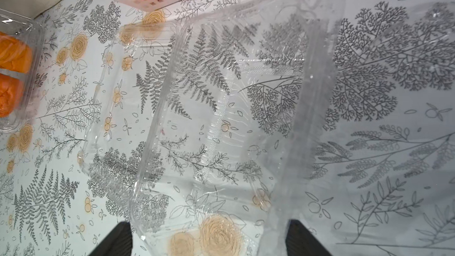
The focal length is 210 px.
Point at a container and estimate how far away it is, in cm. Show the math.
Location: (251, 64)
Edge pixels: (154, 114), (312, 156)
Size in pixels = √((312 − 154)² + (156 − 114)²) = 163 px
Actual size ≈ 16.4 cm
Depth = focal length × actual size / size in pixels = 210 × 16.4 / 163 = 21.1 cm
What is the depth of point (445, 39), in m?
0.147
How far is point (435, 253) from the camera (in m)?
0.133
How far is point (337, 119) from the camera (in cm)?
16.8
